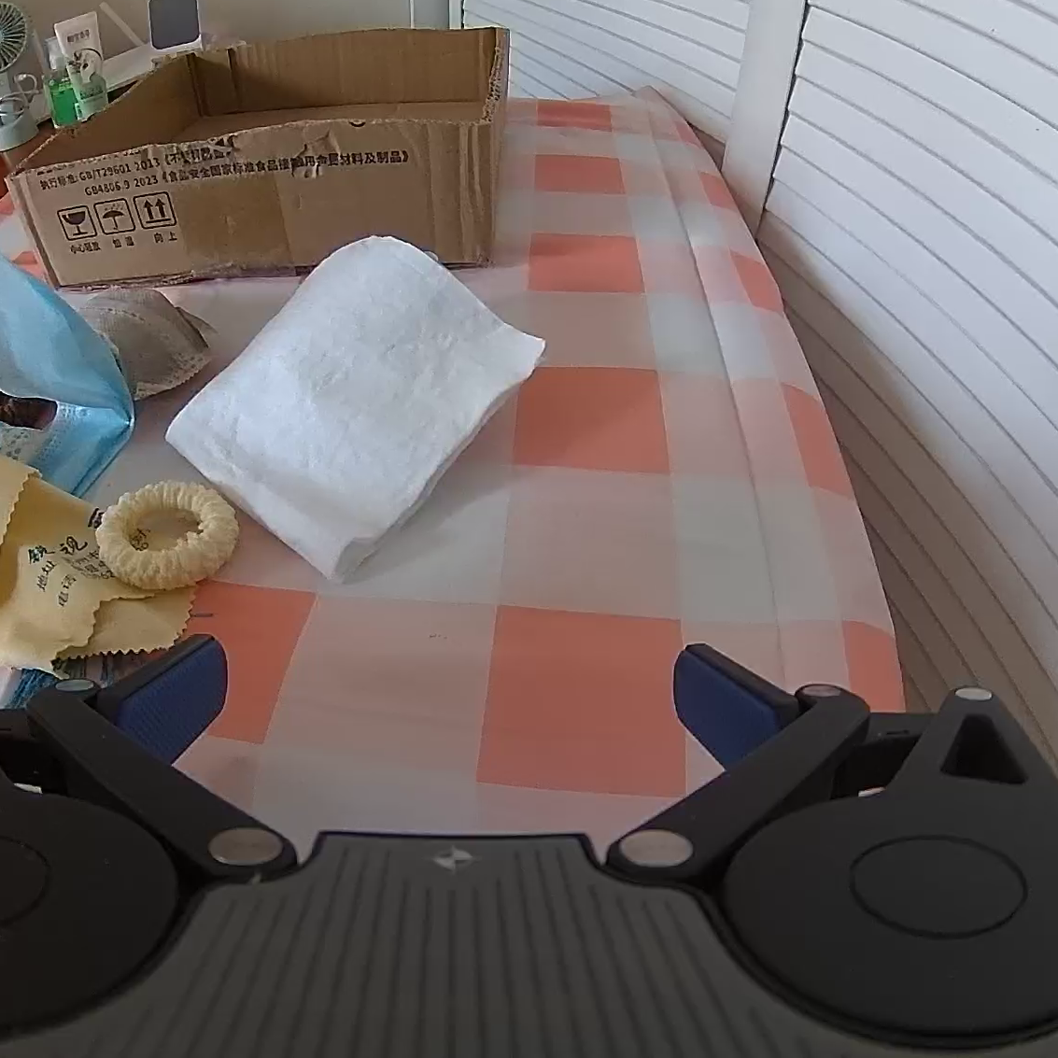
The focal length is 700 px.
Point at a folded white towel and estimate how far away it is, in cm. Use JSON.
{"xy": [356, 396], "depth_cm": 23.6}
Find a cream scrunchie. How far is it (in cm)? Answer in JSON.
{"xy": [169, 536], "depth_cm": 22.1}
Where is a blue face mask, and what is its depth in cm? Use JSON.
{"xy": [29, 349], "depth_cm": 21.5}
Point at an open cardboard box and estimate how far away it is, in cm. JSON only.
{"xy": [281, 172], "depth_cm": 28.7}
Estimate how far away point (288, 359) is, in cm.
24.3
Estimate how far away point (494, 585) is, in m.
0.208
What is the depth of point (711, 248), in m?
0.339
